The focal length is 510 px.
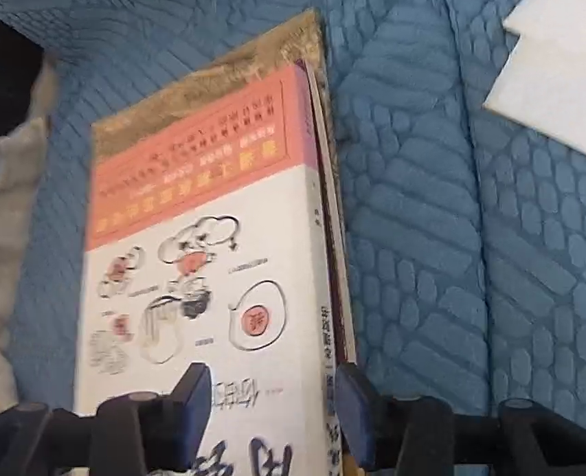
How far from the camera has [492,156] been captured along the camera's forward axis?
18.8cm

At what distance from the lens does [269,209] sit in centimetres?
19.6

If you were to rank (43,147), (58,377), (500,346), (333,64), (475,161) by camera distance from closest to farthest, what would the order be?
(500,346) < (475,161) < (333,64) < (58,377) < (43,147)

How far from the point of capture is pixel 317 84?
0.228m

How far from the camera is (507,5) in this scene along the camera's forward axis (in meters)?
0.199

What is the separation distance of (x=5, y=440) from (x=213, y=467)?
0.355 feet

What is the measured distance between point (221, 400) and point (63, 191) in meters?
0.261

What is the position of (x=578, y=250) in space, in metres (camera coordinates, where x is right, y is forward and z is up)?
(0.100, 0.157, -0.003)

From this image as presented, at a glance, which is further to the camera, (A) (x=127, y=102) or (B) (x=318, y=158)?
(A) (x=127, y=102)

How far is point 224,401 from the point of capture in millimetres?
175

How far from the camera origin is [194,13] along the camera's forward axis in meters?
0.313

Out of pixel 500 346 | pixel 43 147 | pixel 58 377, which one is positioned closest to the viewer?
pixel 500 346

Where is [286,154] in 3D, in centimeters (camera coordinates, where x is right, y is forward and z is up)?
(-0.2, 20.1, 3.4)

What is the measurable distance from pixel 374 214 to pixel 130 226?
11.9cm

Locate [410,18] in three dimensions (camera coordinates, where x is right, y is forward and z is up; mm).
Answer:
(58, 227, 107)

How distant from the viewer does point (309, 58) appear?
0.799 ft

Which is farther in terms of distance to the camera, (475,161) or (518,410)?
(475,161)

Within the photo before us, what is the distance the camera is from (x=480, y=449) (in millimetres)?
80

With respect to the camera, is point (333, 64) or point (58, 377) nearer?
point (333, 64)

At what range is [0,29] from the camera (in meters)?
0.392

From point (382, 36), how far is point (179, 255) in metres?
0.143

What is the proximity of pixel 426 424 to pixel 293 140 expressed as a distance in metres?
0.143

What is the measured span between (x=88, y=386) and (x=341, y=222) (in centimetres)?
13.4
